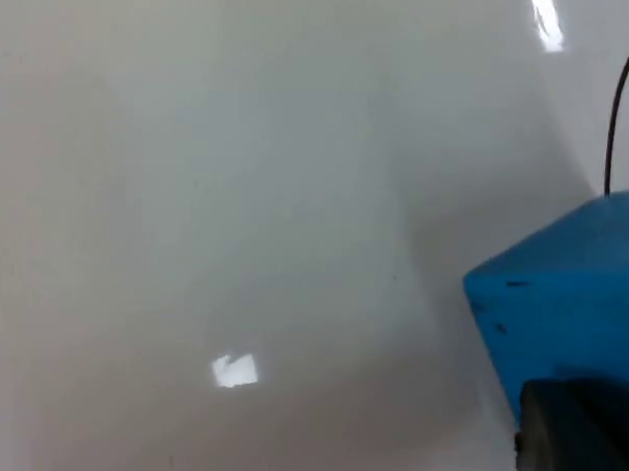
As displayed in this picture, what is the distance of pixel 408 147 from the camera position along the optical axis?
0.14 meters

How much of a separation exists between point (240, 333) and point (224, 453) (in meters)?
0.02

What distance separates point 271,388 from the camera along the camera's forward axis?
0.410 feet

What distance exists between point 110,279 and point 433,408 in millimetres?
74

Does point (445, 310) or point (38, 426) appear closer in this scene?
point (38, 426)

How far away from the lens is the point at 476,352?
5.77 inches

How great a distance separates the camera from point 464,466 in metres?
0.14

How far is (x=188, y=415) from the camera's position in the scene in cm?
11.8

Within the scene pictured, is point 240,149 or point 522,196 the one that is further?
point 522,196

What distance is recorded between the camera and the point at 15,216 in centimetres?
10.9

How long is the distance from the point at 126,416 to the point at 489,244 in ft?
0.29

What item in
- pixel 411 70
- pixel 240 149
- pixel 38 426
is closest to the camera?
pixel 38 426

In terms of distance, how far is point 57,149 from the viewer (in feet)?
0.37

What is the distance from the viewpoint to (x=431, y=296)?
143mm

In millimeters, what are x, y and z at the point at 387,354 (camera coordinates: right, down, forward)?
(16, 26, 137)

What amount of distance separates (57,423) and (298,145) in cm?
7.0

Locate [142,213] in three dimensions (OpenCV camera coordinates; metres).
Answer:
(-0.032, -0.004, 0.118)

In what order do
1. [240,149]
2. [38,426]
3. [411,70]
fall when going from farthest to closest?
[411,70] → [240,149] → [38,426]

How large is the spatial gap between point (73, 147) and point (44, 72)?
0.01m

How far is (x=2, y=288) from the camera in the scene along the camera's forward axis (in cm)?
10.7

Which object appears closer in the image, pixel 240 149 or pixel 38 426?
pixel 38 426

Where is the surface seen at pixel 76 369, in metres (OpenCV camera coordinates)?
(-0.041, 0.023, 0.110)

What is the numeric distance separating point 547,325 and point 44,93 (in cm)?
10.0
